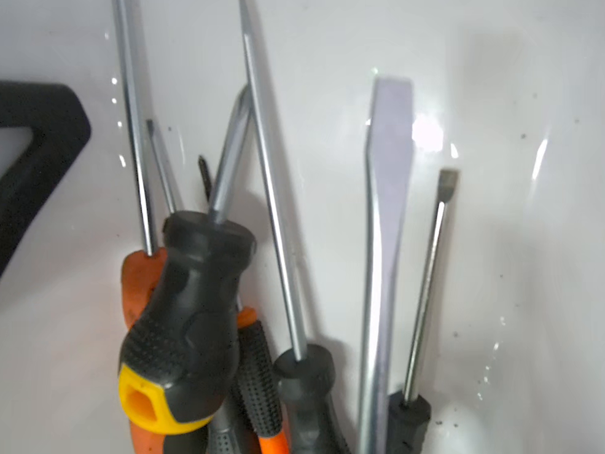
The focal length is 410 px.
camera to pixel (x=197, y=386) distance pls
Tell me briefly.
Answer:
Close to 119 mm.
Which of these is closer to the viewer: pixel (x=41, y=320) or pixel (x=567, y=135)? Tell me briefly.
Answer:
Closer: pixel (x=567, y=135)
Depth to pixel (x=177, y=444), please. Tell me briefly.
Answer:
148 mm from the camera.
Estimate the distance from the camera to pixel (x=46, y=426). Tell me briefly.
Answer:
146 mm.
distance from camera to pixel (x=279, y=442)? Tell me briefly.
Answer:
Estimated at 144 mm.
